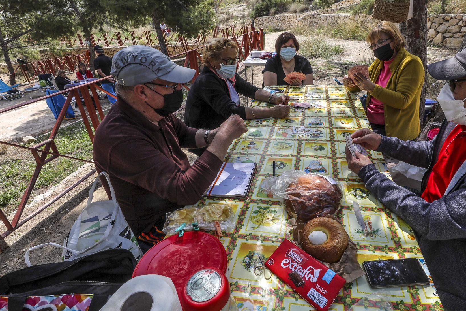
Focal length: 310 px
Prompt: what is distance between the smartphone on table seen at (394, 272) and the tote bag seen at (96, 229)
[A] 56.3 centimeters
[B] 137.6 centimeters
[C] 36.1 centimeters
[D] 88.0 centimeters
Response: [D] 88.0 centimeters

Prompt: Please report the distance between the lens and the tote bag seen at (96, 229).
[A] 46.3 centimeters
[B] 22.4 centimeters
[C] 95.8 centimeters
[D] 198.4 centimeters
Response: [C] 95.8 centimeters

Prompt: depth check: the point at (278, 266) vs the point at (85, 244), which is farther
[A] the point at (85, 244)
[B] the point at (278, 266)
Response: [A] the point at (85, 244)

